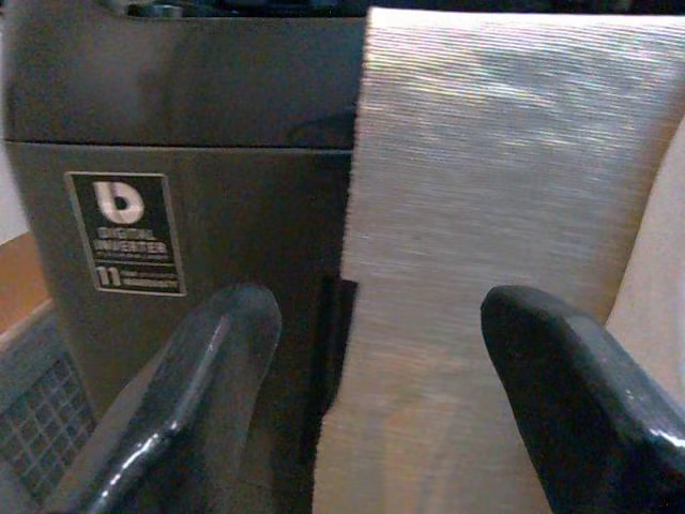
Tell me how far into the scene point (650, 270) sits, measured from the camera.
~21 cm
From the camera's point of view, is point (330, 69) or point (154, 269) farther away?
point (154, 269)
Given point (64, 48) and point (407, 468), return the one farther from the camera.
point (407, 468)
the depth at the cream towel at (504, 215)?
~19 cm
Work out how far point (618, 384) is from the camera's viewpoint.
~6 cm
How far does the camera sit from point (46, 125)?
~19 cm
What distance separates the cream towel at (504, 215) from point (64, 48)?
~20 cm
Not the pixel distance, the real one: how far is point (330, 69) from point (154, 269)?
~13 cm
